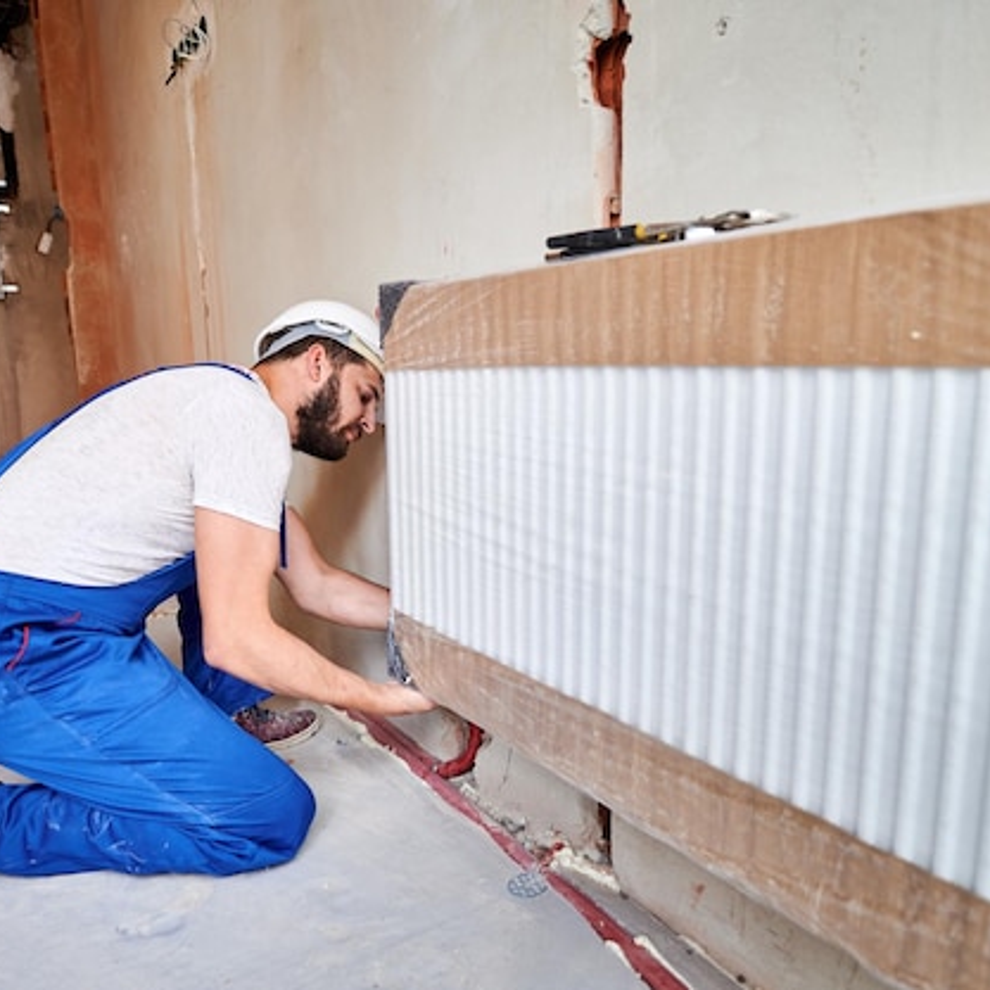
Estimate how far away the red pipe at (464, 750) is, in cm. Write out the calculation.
Edges: (479, 726), (445, 780)
Physical size ~ 11.2 cm
Size in the image = sqrt((479 - 445)**2 + (780 - 726)**2) = 64 px
Focal length ~ 800 px
Distance from the camera = focal length * physical size / size in the image = 800 * 11.2 / 64 = 140.0 cm
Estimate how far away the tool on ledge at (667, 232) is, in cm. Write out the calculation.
Edges: (546, 251), (787, 213)
Physical size ~ 20.8 cm
Size in the image = sqrt((787 - 546)**2 + (251 - 213)**2) = 244 px
Distance from the camera = focal length * physical size / size in the image = 800 * 20.8 / 244 = 68.2 cm
